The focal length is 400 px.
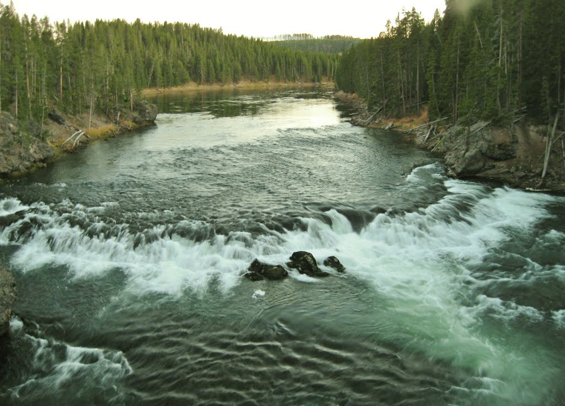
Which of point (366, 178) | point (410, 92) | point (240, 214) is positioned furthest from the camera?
point (410, 92)

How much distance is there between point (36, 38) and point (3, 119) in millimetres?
32225

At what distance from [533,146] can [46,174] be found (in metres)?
43.8

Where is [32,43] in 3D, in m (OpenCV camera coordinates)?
(-32.40, -20.69, 51.97)

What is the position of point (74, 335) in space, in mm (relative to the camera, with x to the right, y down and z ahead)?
(-7777, 4944, 14953)

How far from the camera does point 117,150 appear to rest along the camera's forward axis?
48188 mm

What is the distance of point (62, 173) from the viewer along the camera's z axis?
122ft

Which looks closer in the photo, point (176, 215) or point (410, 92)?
point (176, 215)

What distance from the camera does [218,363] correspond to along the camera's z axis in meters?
13.4

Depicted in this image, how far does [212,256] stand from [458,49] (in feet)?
142

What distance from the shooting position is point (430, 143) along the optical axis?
48.8m

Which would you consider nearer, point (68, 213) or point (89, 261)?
point (89, 261)

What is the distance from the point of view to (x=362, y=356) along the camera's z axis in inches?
539

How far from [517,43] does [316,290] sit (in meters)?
38.1

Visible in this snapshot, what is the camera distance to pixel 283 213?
25328mm

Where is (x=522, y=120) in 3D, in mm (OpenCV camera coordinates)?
(22280, -7692, 37219)

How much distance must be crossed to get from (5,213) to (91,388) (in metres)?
20.2

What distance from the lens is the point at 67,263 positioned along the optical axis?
20.8 meters

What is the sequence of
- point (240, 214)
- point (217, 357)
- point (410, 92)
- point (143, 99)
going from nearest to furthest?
point (217, 357) < point (240, 214) < point (410, 92) < point (143, 99)

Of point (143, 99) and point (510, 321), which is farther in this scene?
point (143, 99)

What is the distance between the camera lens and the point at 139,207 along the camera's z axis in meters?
26.9

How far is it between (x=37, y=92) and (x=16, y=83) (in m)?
7.90

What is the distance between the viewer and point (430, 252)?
2164 cm
